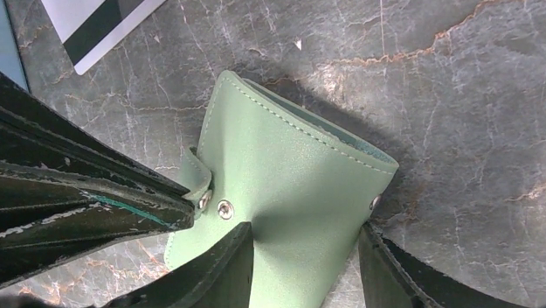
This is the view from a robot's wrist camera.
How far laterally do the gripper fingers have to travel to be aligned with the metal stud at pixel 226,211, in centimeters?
left by 3.3 centimeters
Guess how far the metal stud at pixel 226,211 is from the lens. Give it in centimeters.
around 15.4 centimeters
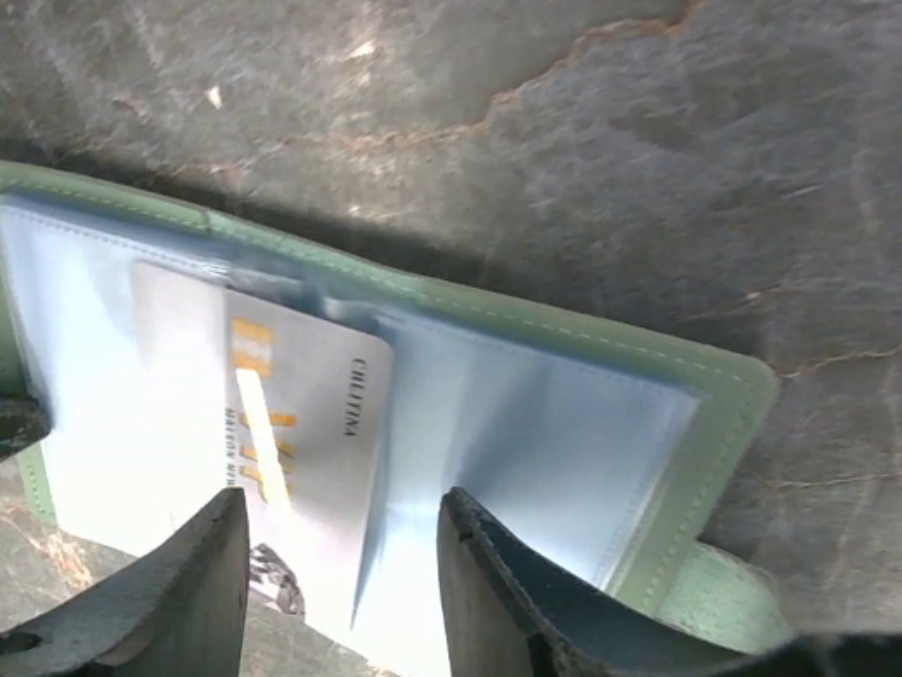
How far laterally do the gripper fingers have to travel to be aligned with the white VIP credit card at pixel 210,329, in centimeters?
left by 2.6 centimeters
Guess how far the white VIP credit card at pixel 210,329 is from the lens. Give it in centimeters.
around 14.9 centimeters
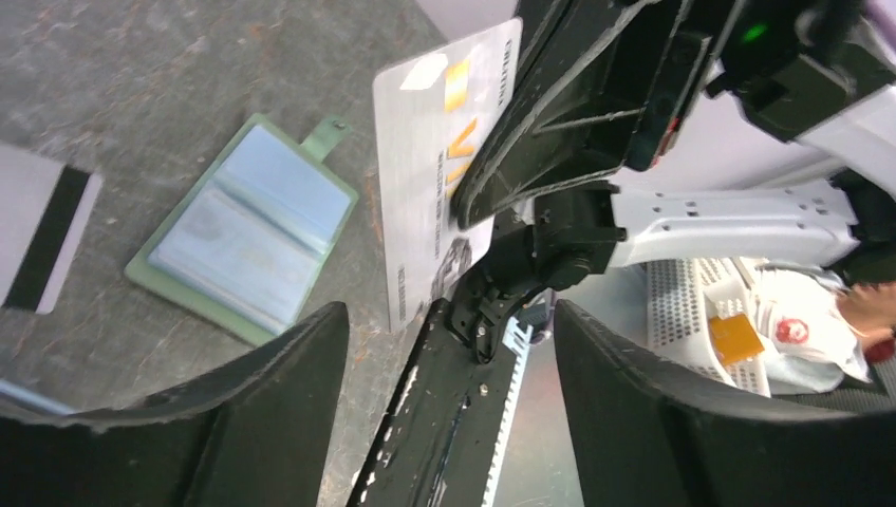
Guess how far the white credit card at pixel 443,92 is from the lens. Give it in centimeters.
around 10.8 centimeters
